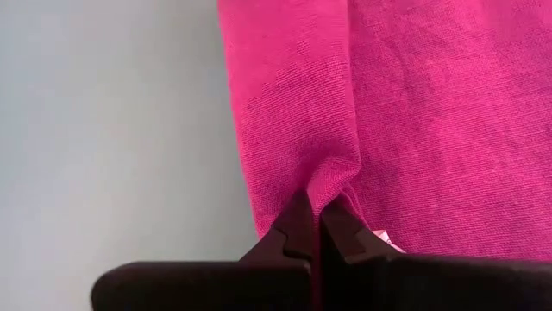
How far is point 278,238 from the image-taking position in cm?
6.8

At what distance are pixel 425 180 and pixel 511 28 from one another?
0.295ft

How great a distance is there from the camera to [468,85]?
0.439 ft

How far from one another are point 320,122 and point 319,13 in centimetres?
4.5

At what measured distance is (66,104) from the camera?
169 mm

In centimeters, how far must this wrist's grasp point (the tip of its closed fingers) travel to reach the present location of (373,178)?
3.8

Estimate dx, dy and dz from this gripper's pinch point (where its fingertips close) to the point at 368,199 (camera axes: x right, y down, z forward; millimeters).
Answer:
(29, 1, 15)

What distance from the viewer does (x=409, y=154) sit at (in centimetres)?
12.8

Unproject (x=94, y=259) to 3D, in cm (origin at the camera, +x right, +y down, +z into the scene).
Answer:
(-9.7, 5.4, 14.7)

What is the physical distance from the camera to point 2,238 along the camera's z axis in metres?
0.16

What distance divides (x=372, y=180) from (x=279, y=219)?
0.06 metres

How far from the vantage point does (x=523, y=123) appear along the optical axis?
0.13m

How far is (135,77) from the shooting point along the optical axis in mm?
163

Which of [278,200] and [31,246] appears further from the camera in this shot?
[31,246]

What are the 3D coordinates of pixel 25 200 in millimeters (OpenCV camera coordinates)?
(-146, 25, 161)

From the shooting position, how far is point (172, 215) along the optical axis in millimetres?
143

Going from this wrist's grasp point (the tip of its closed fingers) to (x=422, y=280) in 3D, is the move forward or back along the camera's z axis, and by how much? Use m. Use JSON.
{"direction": "back", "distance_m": 0.075}

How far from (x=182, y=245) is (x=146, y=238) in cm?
2.1

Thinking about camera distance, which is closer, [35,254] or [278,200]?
[278,200]

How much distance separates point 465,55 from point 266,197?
120 mm

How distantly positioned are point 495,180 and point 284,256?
0.11 metres

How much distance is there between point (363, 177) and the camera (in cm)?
12.6

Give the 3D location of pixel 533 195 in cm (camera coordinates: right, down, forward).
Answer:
(10.9, 1.7, 11.8)

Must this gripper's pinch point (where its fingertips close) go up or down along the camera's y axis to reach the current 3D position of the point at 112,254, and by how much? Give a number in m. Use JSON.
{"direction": "down", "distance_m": 0.032}

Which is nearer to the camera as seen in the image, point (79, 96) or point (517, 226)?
point (517, 226)
